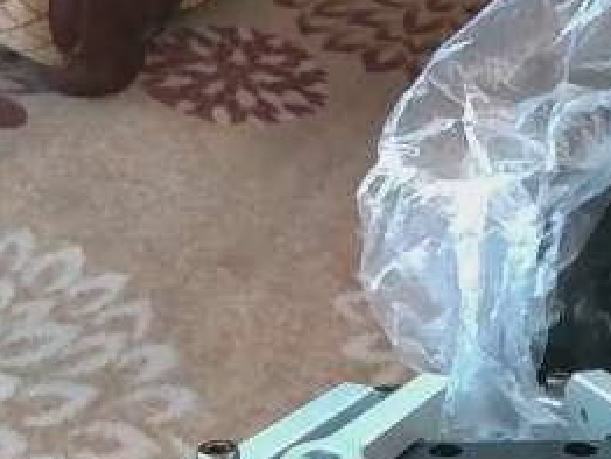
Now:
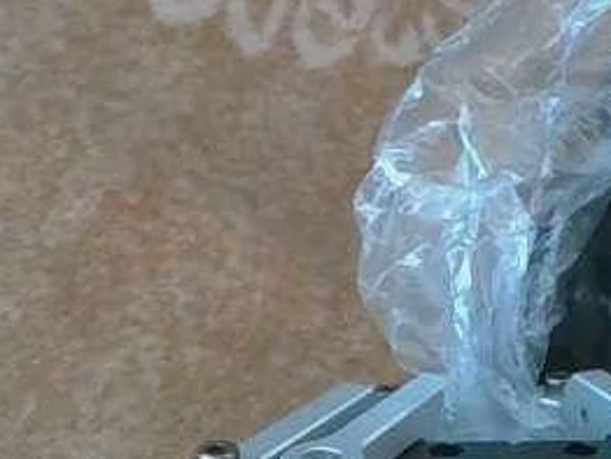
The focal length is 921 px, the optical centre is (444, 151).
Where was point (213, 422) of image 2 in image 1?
out of view
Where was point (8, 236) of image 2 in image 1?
out of view
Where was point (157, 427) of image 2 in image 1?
out of view
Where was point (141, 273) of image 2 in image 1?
out of view
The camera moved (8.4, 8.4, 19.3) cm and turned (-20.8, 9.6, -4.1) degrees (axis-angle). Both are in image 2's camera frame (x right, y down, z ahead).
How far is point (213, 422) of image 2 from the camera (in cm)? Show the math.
Same point in image 1: out of view, so can't triangulate
Estimated depth ≈ 42.0 cm
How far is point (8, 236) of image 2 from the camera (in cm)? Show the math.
Same point in image 1: out of view, so can't triangulate
Estimated depth ≈ 43.1 cm
